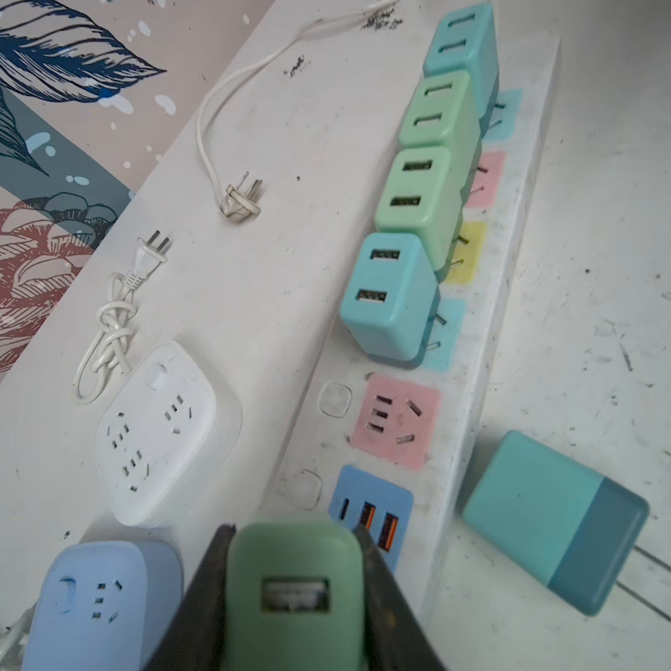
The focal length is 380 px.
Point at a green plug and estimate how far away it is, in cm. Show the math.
Location: (294, 586)
Edge pixels: (226, 595), (363, 595)
Apparent size = 363 - 226 = 137 px
Physical size: about 2.5 cm
Distance = focal length * physical size / apparent size = 380 * 2.5 / 137 = 6.9 cm
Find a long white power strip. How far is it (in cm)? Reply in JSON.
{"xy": [506, 232], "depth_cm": 18.0}
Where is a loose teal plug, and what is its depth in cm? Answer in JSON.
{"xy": [552, 523], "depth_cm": 13.1}
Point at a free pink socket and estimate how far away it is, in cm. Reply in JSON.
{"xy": [396, 421], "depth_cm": 17.0}
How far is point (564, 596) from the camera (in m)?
0.124
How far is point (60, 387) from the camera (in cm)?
38.3
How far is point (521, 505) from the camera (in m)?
0.138
